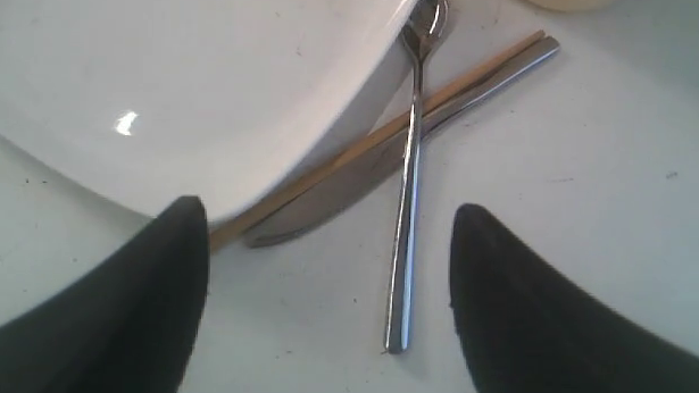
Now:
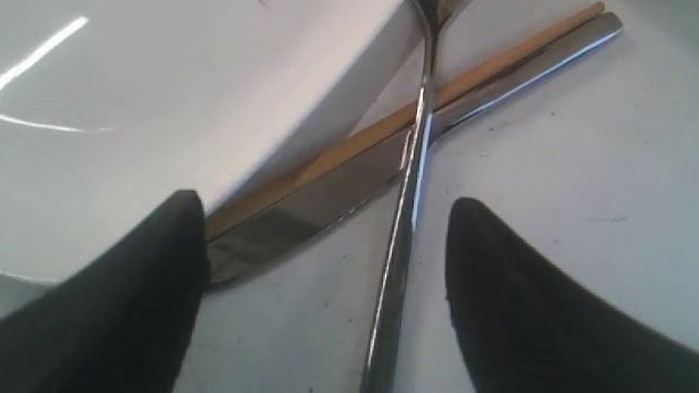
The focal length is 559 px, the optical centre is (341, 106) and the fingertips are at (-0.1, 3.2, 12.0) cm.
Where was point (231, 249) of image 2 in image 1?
[293, 212]
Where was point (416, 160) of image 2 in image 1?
[413, 150]
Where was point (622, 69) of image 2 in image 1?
[562, 76]
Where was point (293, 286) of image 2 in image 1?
[337, 235]
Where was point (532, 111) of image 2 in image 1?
[496, 110]
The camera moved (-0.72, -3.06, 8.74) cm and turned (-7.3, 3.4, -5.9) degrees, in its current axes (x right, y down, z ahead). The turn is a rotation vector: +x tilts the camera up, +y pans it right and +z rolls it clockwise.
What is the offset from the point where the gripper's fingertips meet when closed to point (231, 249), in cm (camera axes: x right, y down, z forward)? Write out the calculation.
In image 1: (293, 212)
Lens distortion: small
Corrected for the turn = (293, 212) rotated by (7.3, -3.4, 5.9) degrees = (253, 133)
Shift in y = 133 - 249 = -116 px
Pixels from centre = 133 - 106 = 27 px
Depth = (focal length * move down - pixels from centre * move ahead) / shift = (559 * (-3.06) - 27 * 8.74) / (-116) = (-1710.54 - 235.98) / (-116) = -1946.52 / (-116) = 16.8 cm
Right of the camera = (x - centre x) * depth / focal length = (231 - 341) * 16.8 / 559 = -3.3 cm
Down from the camera = (y - centre y) * depth / focal length = (249 - 106) * 16.8 / 559 = 4.3 cm
From the fingertips = (right, down, depth) - fingertips = (-3.3, 4.3, 16.8) - (-0.1, 3.2, 12.0) = (-3.2, 1.1, 4.8) cm
Between the fingers? no
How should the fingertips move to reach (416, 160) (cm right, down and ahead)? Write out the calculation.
In image 1: (413, 150)
Lens distortion: small
Corrected for the turn = (413, 150) rotated by (7.3, -3.4, 5.9) degrees = (378, 84)
Shift in y = 84 - 160 = -76 px
Pixels from centre = 84 - 106 = -22 px
Depth = (focal length * move down - pixels from centre * move ahead) / shift = (559 * (-3.06) - (-22) * 8.74) / (-76) = (-1710.54 - (-192.28)) / (-76) = -1518.26 / (-76) = 20.0 cm
Right of the camera = (x - centre x) * depth / focal length = (416 - 341) * 20.0 / 559 = 2.7 cm
Down from the camera = (y - centre y) * depth / focal length = (160 - 106) * 20.0 / 559 = 1.9 cm
From the fingertips = (right, down, depth) - fingertips = (2.7, 1.9, 20.0) - (-0.1, 3.2, 12.0) = (2.8, -1.3, 8.0) cm
Between the fingers? no
